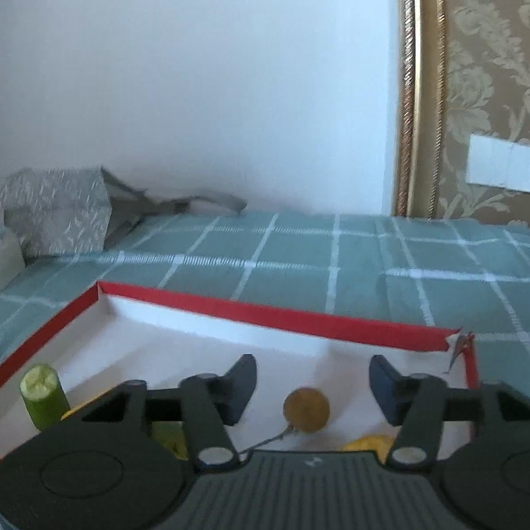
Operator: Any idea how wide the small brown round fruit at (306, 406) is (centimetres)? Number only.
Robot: 2.6
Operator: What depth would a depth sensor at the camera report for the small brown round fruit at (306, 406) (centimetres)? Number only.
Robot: 17.4
